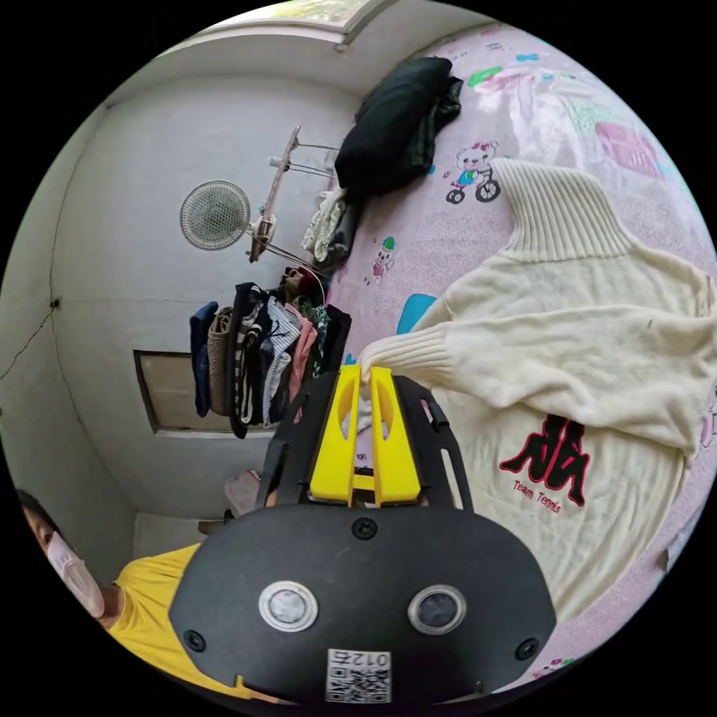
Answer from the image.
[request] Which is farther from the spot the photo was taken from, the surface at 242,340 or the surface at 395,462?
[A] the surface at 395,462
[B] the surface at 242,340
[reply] [B] the surface at 242,340
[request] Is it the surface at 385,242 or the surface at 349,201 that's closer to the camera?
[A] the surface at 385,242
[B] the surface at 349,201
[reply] [A] the surface at 385,242
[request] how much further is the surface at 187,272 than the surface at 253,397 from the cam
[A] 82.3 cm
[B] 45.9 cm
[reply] [B] 45.9 cm
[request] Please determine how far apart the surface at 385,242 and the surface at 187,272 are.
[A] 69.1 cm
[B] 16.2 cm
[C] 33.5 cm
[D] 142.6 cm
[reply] [D] 142.6 cm
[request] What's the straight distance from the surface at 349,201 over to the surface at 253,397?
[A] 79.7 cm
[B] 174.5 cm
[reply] [A] 79.7 cm
